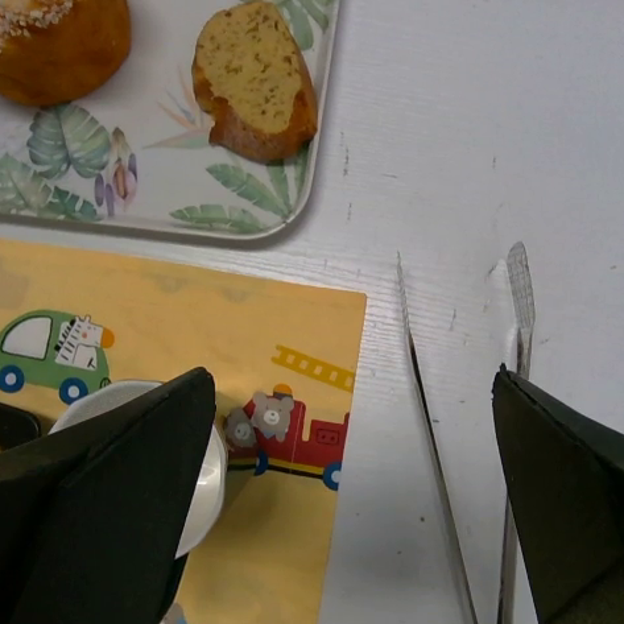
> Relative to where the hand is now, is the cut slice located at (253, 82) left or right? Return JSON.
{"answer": "left"}
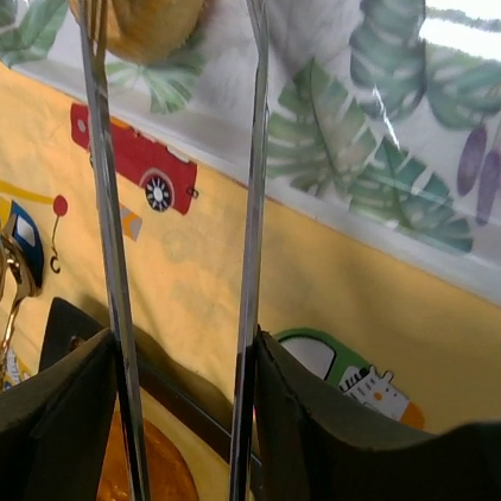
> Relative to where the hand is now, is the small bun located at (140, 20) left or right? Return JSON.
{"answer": "left"}
